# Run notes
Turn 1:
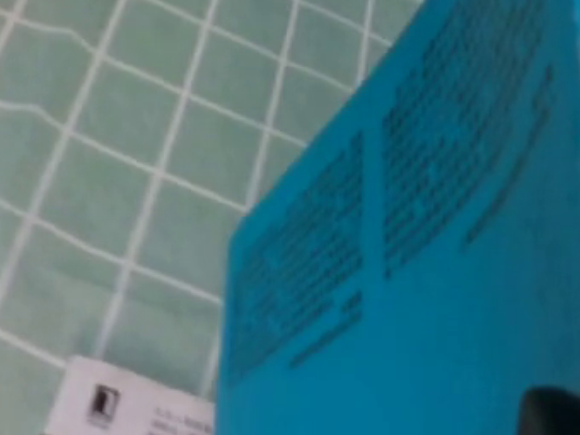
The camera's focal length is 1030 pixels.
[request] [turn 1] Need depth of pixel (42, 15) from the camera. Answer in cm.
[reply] 42.0 centimetres
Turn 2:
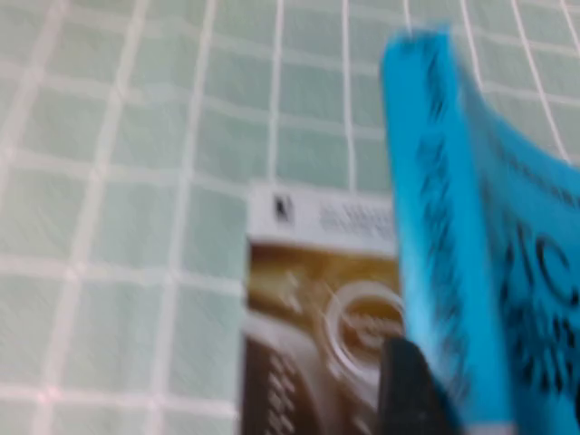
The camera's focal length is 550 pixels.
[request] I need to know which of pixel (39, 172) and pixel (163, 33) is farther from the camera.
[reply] pixel (163, 33)
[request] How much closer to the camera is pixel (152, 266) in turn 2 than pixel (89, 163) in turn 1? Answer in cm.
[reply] 15.8 centimetres
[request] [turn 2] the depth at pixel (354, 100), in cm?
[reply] 31.5 centimetres
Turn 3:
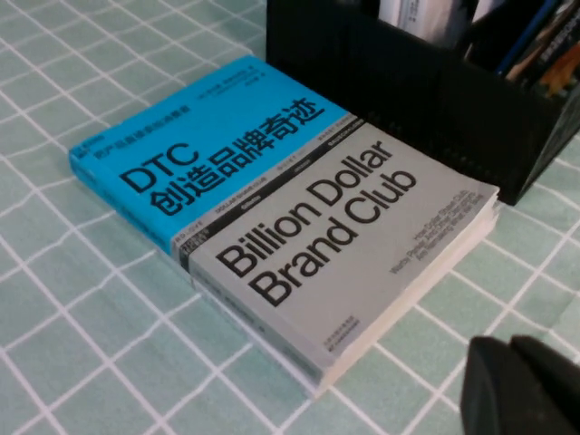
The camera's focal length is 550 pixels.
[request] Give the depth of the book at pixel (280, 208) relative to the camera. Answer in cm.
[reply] 33.3 centimetres
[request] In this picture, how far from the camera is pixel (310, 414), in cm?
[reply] 28.9 centimetres
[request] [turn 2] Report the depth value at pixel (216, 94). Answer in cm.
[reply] 29.6 centimetres
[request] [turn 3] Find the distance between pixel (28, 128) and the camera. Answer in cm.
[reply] 41.9 centimetres
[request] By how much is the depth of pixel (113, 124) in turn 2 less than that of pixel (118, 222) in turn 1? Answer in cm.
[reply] 11.3 centimetres
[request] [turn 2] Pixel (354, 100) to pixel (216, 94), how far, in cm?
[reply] 7.9 centimetres
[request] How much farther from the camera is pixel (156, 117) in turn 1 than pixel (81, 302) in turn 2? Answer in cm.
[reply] 20.2 centimetres
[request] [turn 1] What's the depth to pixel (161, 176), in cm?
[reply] 40.6 centimetres
